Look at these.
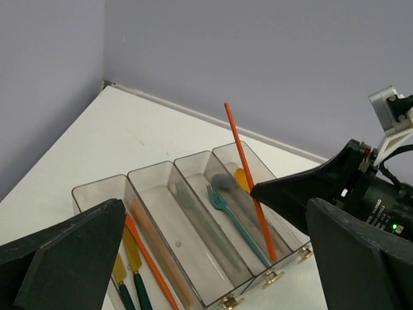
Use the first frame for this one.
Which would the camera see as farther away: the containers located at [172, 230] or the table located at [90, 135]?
the table
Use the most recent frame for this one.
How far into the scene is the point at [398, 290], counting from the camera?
approximately 6.7 centimeters
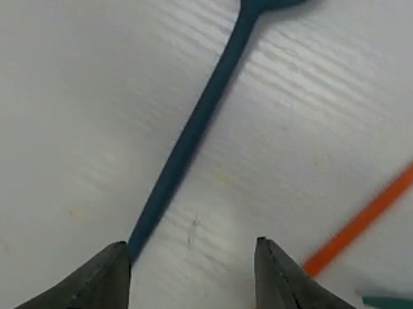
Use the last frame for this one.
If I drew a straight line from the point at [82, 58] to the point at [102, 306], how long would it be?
approximately 14.7 centimeters
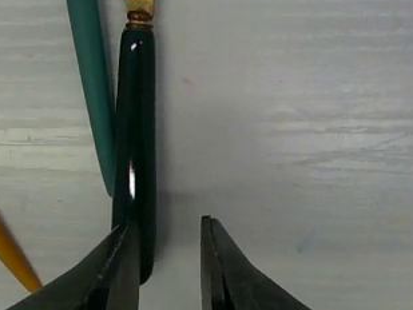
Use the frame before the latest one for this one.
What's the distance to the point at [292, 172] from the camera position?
approximately 20.2 centimeters
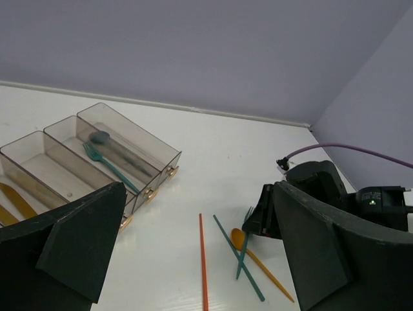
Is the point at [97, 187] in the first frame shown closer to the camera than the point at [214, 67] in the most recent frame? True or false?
true
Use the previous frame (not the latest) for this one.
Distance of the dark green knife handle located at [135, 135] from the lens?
approximately 15.5 centimeters
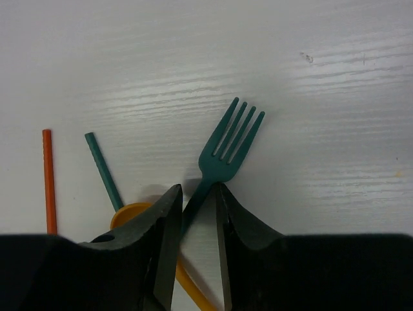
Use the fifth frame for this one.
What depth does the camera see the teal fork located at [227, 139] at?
approximately 14.1 centimeters
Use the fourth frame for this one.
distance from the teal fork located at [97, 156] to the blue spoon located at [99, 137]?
approximately 4.3 centimeters
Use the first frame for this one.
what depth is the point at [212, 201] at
approximately 53.9 centimeters
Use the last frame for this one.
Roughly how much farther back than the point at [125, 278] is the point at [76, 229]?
approximately 12.5 centimeters
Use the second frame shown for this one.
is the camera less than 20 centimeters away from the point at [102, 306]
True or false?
true
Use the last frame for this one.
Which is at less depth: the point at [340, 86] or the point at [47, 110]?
the point at [340, 86]
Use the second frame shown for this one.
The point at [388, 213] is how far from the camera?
approximately 19.2 centimeters
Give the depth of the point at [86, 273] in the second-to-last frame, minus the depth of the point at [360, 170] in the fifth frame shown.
-2.7 centimeters
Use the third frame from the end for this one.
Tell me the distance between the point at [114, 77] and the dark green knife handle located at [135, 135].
approximately 1.9 centimeters
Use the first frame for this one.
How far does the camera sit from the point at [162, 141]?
approximately 61.8 centimeters
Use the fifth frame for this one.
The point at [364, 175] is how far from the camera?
approximately 13.2 centimeters
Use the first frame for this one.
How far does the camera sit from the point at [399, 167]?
approximately 70.1 centimeters
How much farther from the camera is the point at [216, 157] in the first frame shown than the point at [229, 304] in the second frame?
33.2 centimeters
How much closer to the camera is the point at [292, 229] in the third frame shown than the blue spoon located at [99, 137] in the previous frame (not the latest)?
35.4 centimeters
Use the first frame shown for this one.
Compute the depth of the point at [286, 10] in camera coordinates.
approximately 54.6 centimeters
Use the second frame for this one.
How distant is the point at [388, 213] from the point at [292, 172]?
approximately 3.9 centimeters
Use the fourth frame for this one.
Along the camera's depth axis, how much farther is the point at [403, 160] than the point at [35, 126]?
approximately 23.6 centimeters
